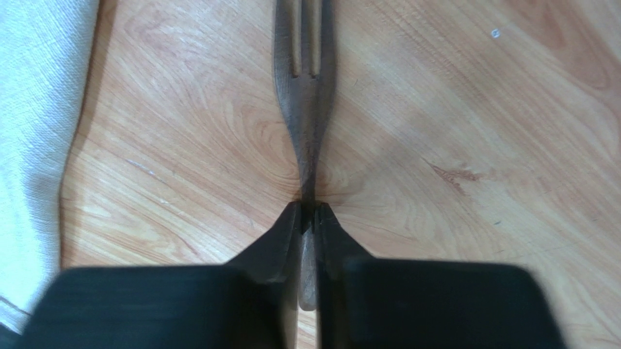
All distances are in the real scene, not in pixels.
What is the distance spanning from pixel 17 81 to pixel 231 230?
0.350 feet

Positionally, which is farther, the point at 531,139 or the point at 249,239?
the point at 249,239

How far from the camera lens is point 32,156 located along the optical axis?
13.9 cm

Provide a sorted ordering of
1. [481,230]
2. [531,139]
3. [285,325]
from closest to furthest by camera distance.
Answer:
[285,325]
[531,139]
[481,230]

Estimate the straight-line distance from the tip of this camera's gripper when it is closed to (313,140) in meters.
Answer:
0.036

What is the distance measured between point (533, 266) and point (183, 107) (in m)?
0.195

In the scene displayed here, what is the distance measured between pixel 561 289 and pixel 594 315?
0.036 metres

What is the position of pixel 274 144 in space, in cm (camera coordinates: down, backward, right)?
(-1.2, -13.5, -1.4)

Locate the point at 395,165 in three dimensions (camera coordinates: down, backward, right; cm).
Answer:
(-0.4, -14.0, 4.0)

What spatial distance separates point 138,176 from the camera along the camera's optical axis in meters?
0.144

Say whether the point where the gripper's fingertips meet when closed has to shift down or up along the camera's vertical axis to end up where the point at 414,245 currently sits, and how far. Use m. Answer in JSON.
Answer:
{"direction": "down", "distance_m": 0.021}

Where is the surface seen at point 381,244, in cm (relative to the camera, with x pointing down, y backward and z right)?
(3.7, -16.2, 3.9)

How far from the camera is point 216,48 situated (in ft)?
0.381

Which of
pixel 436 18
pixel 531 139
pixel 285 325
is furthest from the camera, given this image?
pixel 531 139

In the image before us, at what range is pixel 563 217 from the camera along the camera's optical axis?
15.3 centimetres

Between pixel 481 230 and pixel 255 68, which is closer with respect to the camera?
pixel 255 68

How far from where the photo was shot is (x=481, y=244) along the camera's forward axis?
162 mm

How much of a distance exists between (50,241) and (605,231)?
0.938 ft

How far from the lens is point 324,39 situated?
11.4cm

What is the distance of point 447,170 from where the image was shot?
141mm

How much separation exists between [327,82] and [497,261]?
5.29 inches

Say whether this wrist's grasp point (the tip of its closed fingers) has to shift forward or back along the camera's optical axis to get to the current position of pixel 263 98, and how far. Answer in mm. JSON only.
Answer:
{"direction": "back", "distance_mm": 24}

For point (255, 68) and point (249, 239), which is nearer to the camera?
point (255, 68)

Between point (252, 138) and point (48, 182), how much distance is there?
0.101 meters

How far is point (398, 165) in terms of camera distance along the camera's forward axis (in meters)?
0.140

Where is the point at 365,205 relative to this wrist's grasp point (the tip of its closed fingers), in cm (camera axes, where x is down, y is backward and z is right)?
(-0.2, -0.1, 2.9)

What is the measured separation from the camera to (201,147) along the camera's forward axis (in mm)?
136
